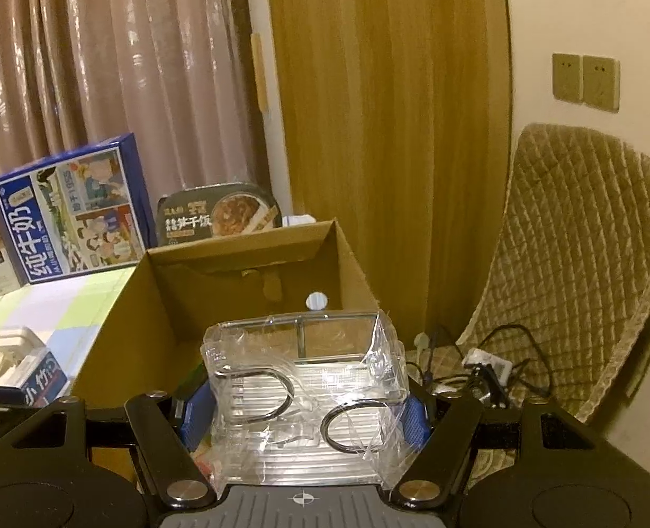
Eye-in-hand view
**Question:** Next, the distance between the point at [359, 354] and the point at [548, 431]. Report lengths in centimetres.
**Answer:** 7.4

**Question:** which of the point at [298, 145] and the point at [359, 354] does the camera see from farther away
**Answer:** point at [298, 145]

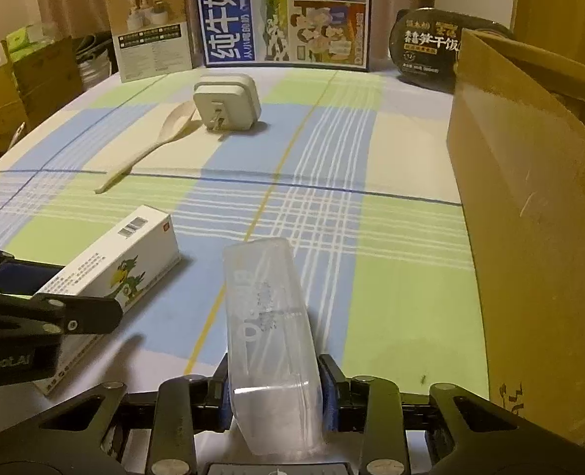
**Question:** Next, the distance between the point at [498, 245] and the point at [428, 354]. Report lengths in centimetres.
**Answer:** 7.1

**Question:** which of the point at [428, 354] and the point at [287, 65] does the camera see from farther away
**Answer:** point at [287, 65]

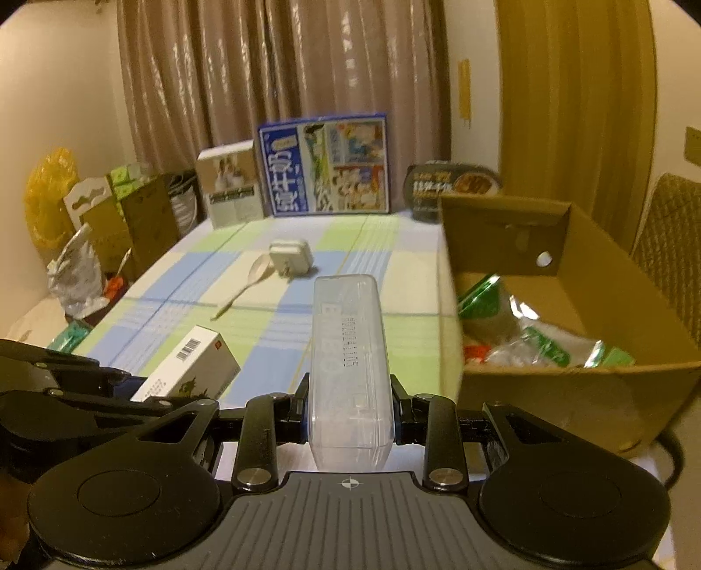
**Question:** Next, the distance between the point at [396, 410] and the point at [357, 320]. Report lengths in centimetres.
**Answer:** 4.0

**Question:** which of the point at [370, 392] and the point at [357, 320] does the camera see from farther away
**Answer:** point at [357, 320]

